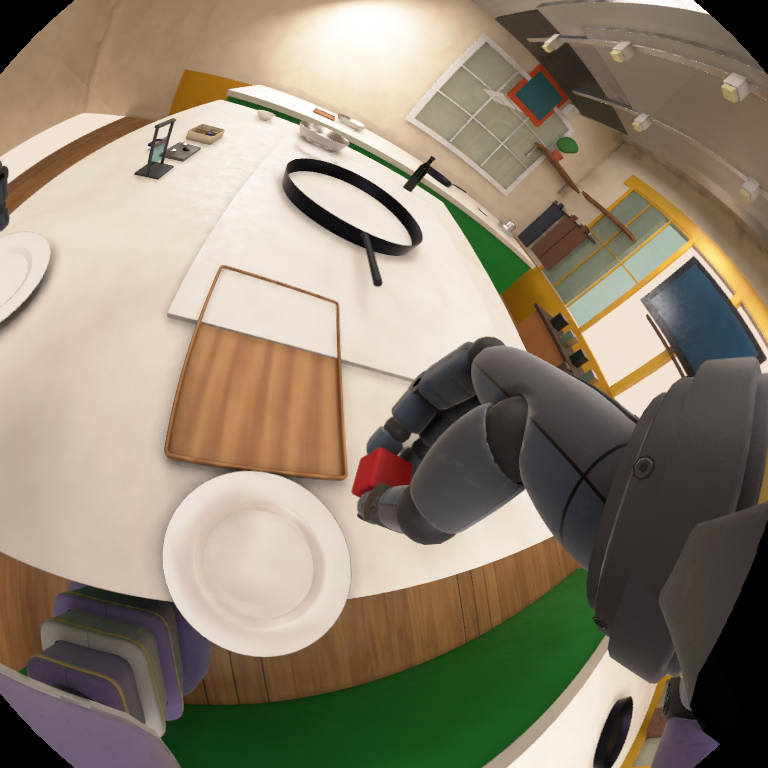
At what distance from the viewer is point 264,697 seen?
2.131 feet

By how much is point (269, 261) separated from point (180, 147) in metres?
0.718

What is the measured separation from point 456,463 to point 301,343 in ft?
1.669

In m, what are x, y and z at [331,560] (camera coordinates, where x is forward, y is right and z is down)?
(0.365, -0.074, 0.250)

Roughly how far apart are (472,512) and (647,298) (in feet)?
14.001

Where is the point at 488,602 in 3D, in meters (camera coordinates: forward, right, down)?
(1.500, 0.686, 1.435)

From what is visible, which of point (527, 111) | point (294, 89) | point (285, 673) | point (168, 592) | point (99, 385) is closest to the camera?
point (168, 592)

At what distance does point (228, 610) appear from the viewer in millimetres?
257

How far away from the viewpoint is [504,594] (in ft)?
5.250

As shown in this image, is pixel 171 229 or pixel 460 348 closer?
pixel 460 348

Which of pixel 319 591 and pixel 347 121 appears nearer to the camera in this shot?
pixel 319 591

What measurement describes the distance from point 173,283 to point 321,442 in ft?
1.354

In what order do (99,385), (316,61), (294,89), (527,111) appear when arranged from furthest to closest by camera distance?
(527,111), (294,89), (316,61), (99,385)

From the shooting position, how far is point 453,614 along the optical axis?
4.384 ft

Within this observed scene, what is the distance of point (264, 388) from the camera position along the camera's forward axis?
457 millimetres

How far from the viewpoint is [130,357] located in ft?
1.116

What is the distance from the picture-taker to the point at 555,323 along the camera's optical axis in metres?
2.819

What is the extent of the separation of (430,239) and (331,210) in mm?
573

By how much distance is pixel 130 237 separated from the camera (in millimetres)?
414

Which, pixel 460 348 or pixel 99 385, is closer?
pixel 460 348

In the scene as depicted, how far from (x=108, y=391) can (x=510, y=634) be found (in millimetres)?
2071

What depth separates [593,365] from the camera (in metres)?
3.231

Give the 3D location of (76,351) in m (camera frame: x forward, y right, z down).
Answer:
(0.279, -0.473, -0.050)
